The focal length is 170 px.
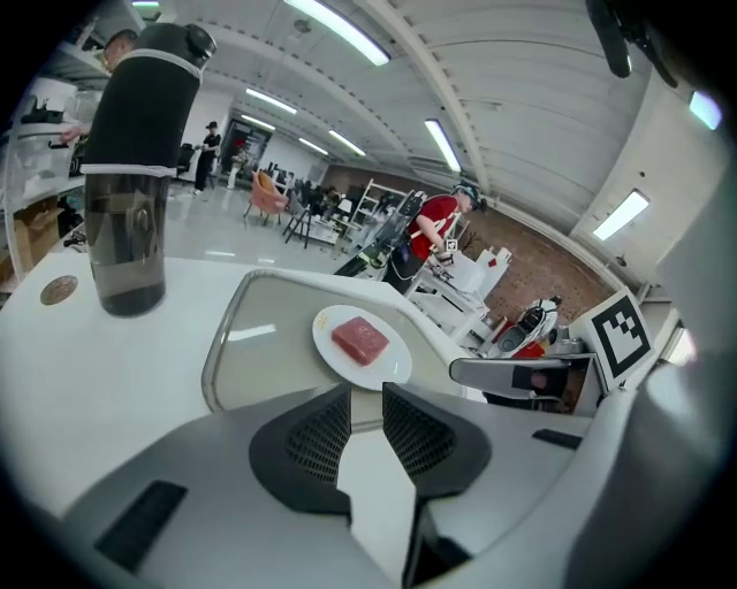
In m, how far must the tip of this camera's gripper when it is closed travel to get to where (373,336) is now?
0.13

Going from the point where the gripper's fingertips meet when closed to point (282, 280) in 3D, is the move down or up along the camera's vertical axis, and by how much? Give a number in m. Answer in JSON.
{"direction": "up", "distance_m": 0.081}

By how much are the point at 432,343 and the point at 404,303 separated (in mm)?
166

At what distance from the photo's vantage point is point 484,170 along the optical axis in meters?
2.44

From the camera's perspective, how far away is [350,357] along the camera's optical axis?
0.21 meters

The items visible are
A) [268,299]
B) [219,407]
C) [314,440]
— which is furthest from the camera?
[268,299]

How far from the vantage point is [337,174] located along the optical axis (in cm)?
521.7

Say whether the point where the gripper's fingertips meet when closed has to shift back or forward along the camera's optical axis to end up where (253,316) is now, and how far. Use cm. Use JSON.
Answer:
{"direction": "forward", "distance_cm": 8.3}

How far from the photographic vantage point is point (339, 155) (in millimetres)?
4553

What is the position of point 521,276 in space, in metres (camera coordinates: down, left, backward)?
(-0.367, -2.949, -2.689)

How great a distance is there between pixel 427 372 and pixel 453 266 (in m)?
1.24

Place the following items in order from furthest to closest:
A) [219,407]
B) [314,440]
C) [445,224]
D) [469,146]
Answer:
[469,146] → [445,224] → [219,407] → [314,440]

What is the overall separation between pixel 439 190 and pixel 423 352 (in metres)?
4.58

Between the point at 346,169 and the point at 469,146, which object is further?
the point at 346,169

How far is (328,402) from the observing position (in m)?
0.08

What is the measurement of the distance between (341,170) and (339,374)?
21.770 feet

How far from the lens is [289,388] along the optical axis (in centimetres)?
14.6

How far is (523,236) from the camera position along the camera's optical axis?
2647 mm

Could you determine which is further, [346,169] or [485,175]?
[346,169]

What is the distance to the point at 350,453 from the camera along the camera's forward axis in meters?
0.12

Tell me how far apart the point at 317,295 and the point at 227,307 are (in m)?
0.15

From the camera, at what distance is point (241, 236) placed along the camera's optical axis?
209.2cm

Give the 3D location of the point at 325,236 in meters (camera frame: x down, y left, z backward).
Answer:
(-1.248, 0.871, -3.495)

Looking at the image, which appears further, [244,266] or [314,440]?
[244,266]

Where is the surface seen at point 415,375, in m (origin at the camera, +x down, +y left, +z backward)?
(0.122, -0.074, -0.248)

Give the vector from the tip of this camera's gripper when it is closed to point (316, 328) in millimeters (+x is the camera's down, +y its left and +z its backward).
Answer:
(-11, 73, -107)

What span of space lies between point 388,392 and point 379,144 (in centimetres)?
537.3
